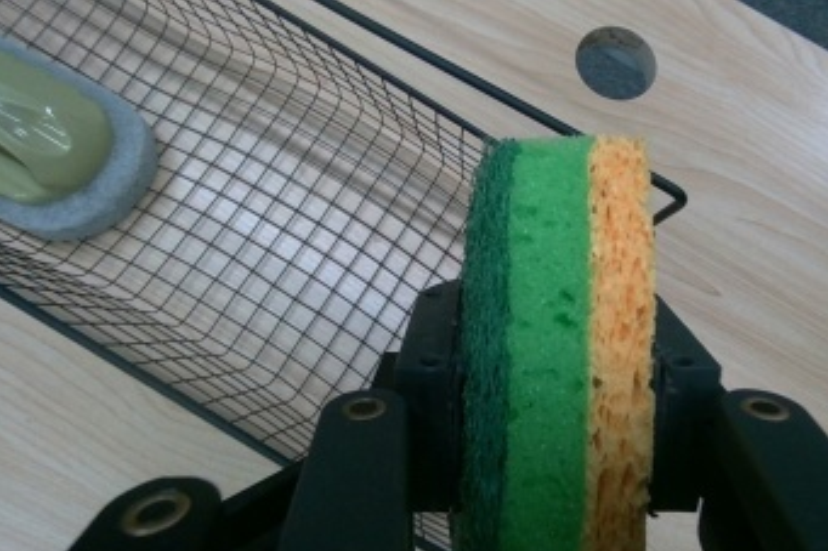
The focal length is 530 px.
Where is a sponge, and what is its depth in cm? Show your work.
Pixel: (66, 188)
Opposite edges: (10, 222), (77, 76)
Size in pixels = √((77 - 10)² + (222 - 76)²) = 161 px
Real size ≈ 7.7 cm
Distance from the camera = focal length · real size / size in pixels = 530 · 7.7 / 161 = 25.3 cm
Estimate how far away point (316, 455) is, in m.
0.062
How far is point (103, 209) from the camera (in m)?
0.248
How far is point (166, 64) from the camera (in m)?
0.285
